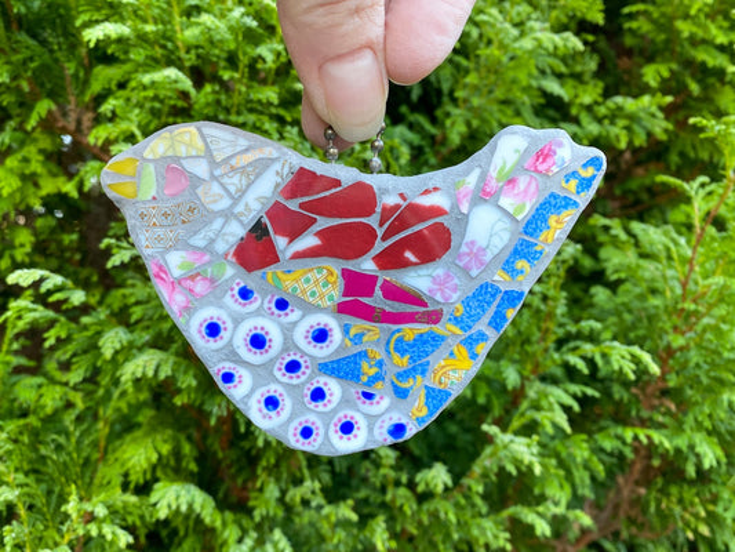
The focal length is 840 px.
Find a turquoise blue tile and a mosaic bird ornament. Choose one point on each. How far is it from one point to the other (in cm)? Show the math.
Turquoise blue tile: pixel (356, 369), depth ≈ 17.8 cm
Mosaic bird ornament: pixel (346, 268), depth ≈ 17.6 cm
Offset in the image plane ≈ 2.1 cm
Depth offset = 17.8 - 17.6 = 0.2 cm
Total distance = sqrt(offset in the image plane^2 + depth offset^2) = sqrt(2.1^2 + 0.2^2) = 2.1 cm
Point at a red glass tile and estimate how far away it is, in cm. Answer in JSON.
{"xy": [337, 242], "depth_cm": 17.5}
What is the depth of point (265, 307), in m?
0.175
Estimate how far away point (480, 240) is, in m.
0.175
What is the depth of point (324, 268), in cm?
17.6
